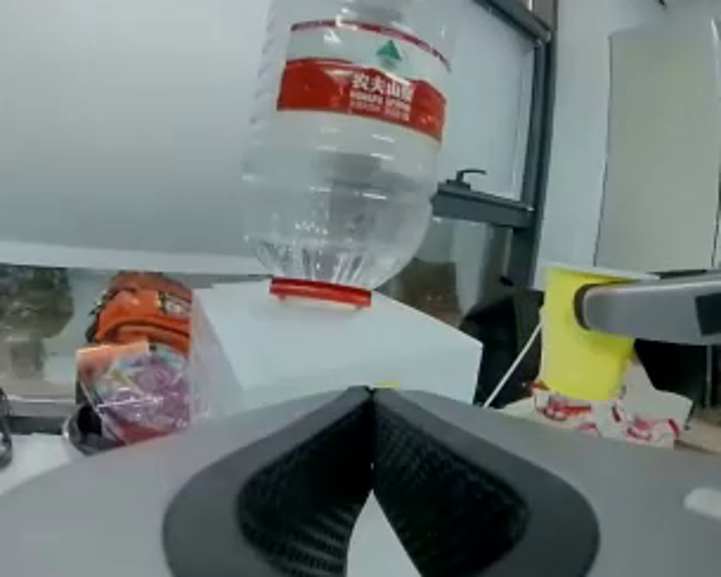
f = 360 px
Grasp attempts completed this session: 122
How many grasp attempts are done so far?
122 grasp attempts have been completed this session.

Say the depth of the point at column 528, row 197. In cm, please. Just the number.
136.0

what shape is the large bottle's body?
It's roughly cylindrical, tapering toward the neck.

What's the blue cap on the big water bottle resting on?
The cap is red; it's on a white box-like surface.

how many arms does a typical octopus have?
Eight

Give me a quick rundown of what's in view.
A big clear water bottle with a red and white label stands upside down on a white box-like surface, with black-and-grey gripper fingers in the foreground. A yellow cup is on the right next to a grey arm-like part, and an orange item and a clear plastic package are on the left. Behind them are a pale panel and a dark-framed window.

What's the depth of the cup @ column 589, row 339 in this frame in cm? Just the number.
18.6

